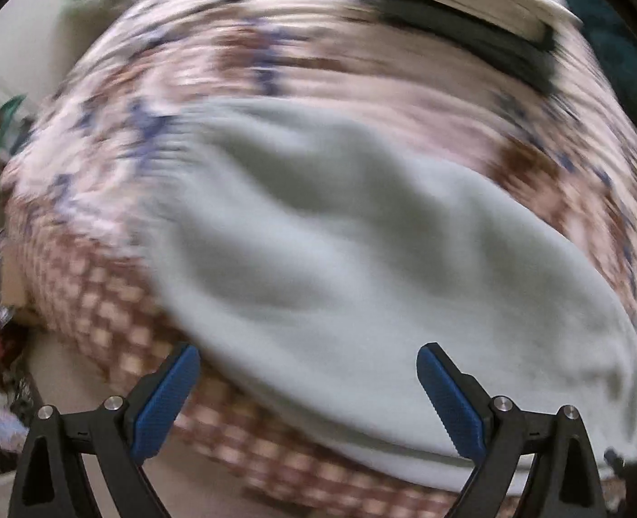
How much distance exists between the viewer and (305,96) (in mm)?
259

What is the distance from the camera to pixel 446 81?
25.9 centimetres

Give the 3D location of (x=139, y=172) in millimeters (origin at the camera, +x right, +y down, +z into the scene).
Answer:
(-213, -105, 270)

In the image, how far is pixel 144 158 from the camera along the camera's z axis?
0.273 metres

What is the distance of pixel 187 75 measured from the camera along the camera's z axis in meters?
0.283

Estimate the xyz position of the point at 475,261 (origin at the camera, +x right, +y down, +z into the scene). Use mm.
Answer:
(129, 2, 202)

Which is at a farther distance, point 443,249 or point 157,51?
point 157,51

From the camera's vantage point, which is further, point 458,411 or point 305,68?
point 305,68

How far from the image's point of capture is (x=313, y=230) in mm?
208

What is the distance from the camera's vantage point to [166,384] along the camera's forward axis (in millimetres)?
75

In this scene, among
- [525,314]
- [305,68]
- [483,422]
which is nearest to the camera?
[483,422]

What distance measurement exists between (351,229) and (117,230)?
257 mm

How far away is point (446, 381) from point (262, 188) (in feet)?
0.622

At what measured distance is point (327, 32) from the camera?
277mm

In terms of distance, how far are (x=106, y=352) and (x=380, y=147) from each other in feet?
1.104

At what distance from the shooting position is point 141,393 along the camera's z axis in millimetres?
66

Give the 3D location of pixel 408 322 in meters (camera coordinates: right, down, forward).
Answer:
(0.069, 0.048, 0.199)

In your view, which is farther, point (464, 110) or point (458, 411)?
point (464, 110)

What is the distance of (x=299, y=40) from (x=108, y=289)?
0.380 metres

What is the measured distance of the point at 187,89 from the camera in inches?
11.00

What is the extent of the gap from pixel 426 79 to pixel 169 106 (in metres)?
0.322

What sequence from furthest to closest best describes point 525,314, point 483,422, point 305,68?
point 305,68
point 525,314
point 483,422

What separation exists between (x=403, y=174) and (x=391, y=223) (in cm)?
4.1
